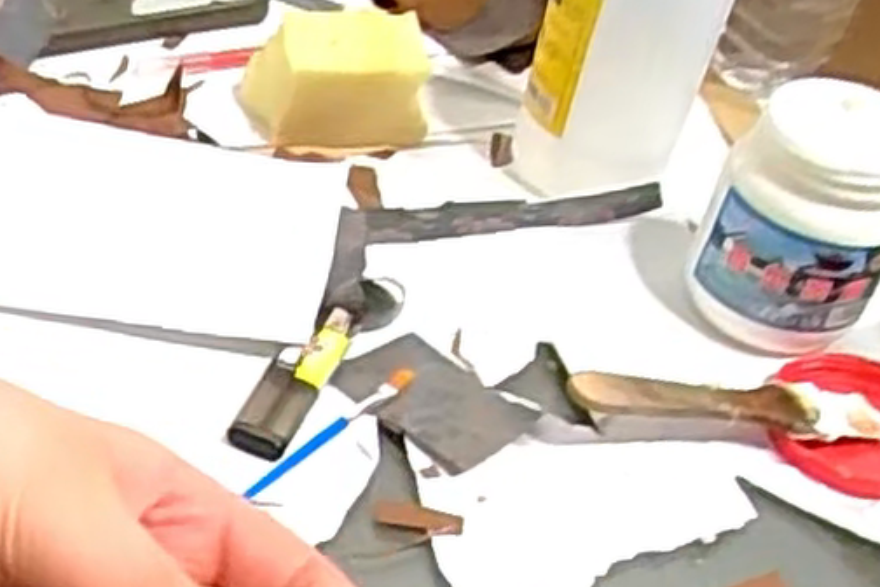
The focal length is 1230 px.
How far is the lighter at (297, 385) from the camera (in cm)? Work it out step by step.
Edge pixels: (338, 308), (247, 455)
Actual size ≈ 6.5 cm
Apparent size = sqrt((338 - 247)^2 + (455 - 308)^2) = 173 px
Depth = focal length * actual size / apparent size = 1230 * 6.5 / 173 = 46.2 cm
